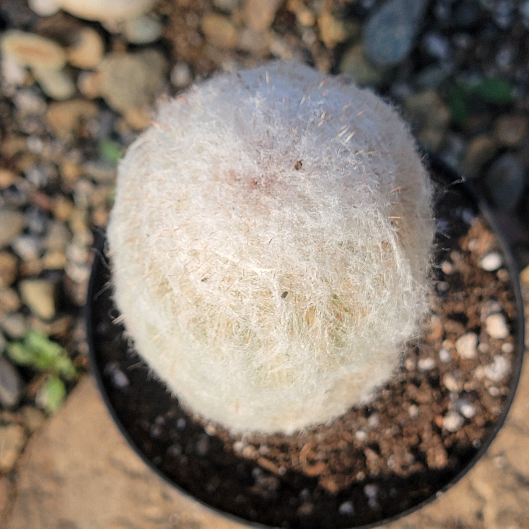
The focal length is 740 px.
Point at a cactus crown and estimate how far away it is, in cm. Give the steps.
Position in the image: (272, 247)
Edges: (258, 429), (288, 64)
Apparent size = sqrt((288 - 258)**2 + (429 - 64)**2) = 366 px
Real size ~ 6.9 cm
Depth = focal length * real size / apparent size = 740 * 6.9 / 366 = 14.0 cm
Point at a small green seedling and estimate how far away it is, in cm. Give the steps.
Position in the image: (47, 364)
Edges: (27, 332), (63, 401)
Apparent size = sqrt((63 - 27)**2 + (401 - 332)**2) = 78 px
Real size ~ 2.3 cm
Depth = focal length * real size / apparent size = 740 * 2.3 / 78 = 21.8 cm
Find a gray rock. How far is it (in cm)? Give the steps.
Position in the image: (131, 78)
Edges: (102, 96), (164, 59)
Apparent size = sqrt((164 - 102)**2 + (96 - 59)**2) = 72 px
Real size ~ 2.1 cm
Depth = focal length * real size / apparent size = 740 * 2.1 / 72 = 21.6 cm
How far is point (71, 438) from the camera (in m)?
0.21
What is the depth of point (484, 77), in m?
0.21
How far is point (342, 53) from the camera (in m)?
0.22
